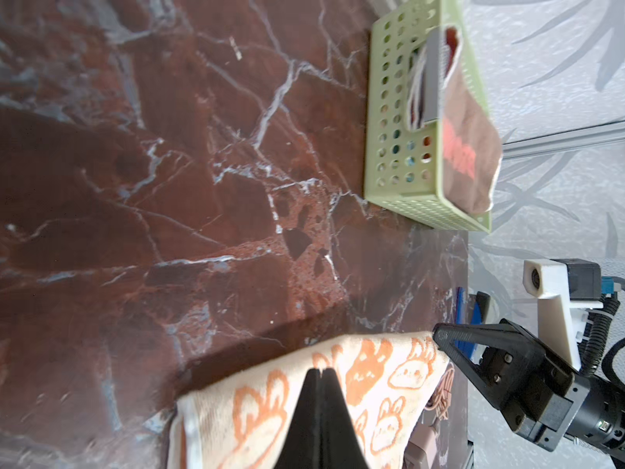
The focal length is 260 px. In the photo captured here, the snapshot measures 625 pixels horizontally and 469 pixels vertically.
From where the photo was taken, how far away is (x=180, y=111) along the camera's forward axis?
14.5 centimetres

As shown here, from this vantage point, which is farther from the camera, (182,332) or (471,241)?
(471,241)

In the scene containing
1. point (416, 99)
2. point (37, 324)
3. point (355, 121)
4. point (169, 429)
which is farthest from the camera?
point (355, 121)

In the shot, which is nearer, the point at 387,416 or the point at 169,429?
the point at 169,429

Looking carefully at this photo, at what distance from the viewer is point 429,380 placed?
267 millimetres

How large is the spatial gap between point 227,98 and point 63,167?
0.295 ft

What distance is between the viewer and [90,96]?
117 mm

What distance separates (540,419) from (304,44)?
0.346 metres

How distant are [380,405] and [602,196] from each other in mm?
718

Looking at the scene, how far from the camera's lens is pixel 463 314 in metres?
0.584

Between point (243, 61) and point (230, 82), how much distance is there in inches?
0.79

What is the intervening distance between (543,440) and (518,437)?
0.609 meters

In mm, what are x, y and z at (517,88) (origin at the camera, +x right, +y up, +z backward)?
(390, 259, -482)

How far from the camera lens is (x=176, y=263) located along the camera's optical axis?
0.142m

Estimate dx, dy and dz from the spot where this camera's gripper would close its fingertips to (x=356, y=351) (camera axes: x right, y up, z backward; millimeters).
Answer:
(34, -41, -125)

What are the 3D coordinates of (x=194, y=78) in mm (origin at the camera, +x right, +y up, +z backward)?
(-66, 82, -150)

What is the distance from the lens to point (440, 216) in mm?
327

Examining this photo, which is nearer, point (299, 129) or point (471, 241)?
point (299, 129)

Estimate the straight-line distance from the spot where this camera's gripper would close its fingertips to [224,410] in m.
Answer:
0.078

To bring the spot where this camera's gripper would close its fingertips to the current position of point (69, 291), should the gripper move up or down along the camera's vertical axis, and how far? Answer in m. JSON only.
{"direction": "up", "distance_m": 0.029}

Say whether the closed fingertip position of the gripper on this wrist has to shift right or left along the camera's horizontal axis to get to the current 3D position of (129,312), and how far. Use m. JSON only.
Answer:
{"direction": "left", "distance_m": 0.088}

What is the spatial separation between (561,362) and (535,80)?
473 mm

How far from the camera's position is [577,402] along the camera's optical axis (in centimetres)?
19.7

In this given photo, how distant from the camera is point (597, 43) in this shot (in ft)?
1.234

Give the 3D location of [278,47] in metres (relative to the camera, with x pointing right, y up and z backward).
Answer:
(-0.025, 0.131, -0.197)

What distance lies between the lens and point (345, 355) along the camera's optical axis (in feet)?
0.686

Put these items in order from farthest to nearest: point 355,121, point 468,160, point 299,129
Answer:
1. point 468,160
2. point 355,121
3. point 299,129
